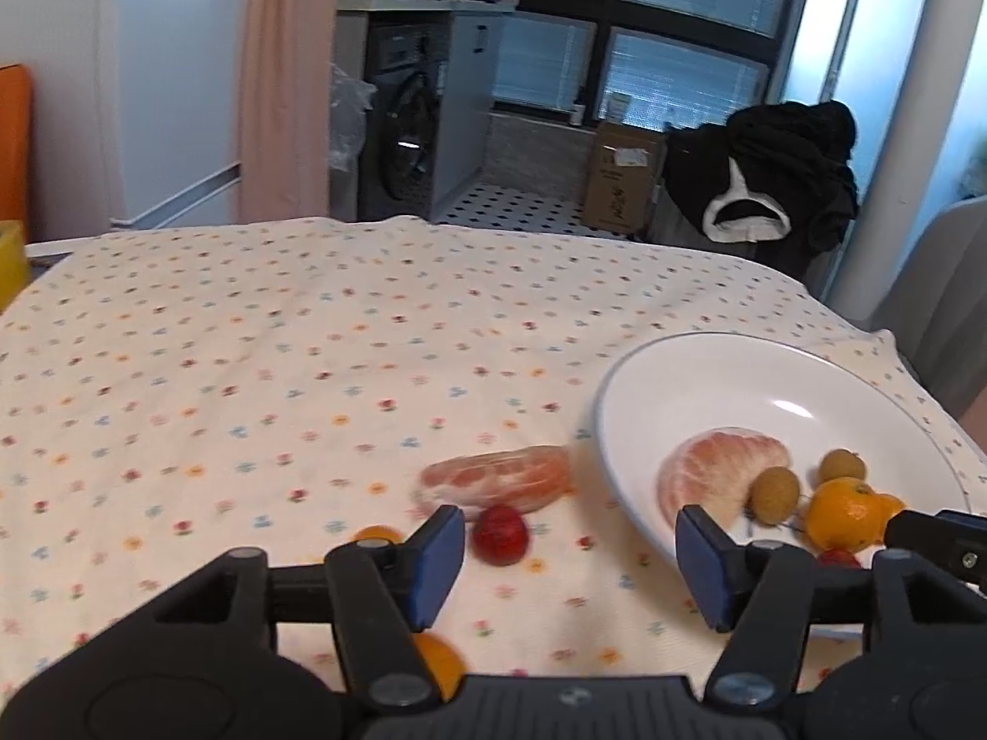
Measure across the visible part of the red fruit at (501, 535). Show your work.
Actual span ≈ 2.5 cm
Edges: (491, 565), (511, 507)
Span in the image = sqrt((511 - 491)^2 + (565 - 507)^2) = 61 px
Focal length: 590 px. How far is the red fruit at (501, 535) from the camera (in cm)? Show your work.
Distance = focal length * actual span / span in the image = 590 * 2.5 / 61 = 24.2 cm
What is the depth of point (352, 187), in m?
1.492
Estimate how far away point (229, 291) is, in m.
0.357
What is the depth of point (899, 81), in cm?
106.9
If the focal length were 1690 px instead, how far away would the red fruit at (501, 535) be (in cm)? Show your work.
Distance = focal length * actual span / span in the image = 1690 * 2.5 / 61 = 69.3 cm
